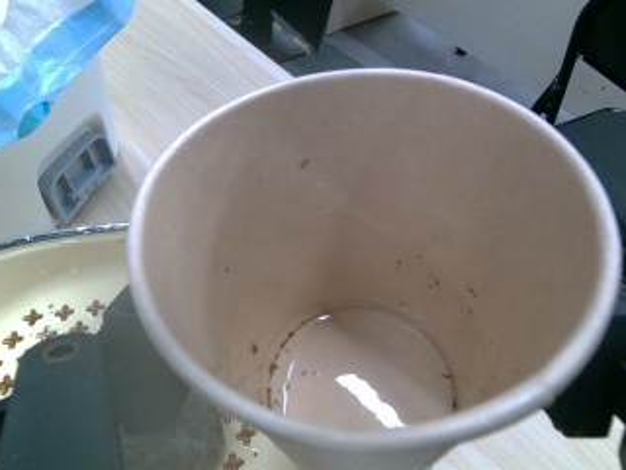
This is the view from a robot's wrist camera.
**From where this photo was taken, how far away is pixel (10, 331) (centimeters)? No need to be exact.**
17 cm

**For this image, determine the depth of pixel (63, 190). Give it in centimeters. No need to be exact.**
30 cm

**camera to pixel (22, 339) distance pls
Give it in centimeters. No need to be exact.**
17 cm

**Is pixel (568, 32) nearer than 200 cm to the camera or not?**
yes

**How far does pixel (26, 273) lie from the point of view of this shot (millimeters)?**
177 mm

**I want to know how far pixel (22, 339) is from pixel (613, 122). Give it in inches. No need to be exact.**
46 in

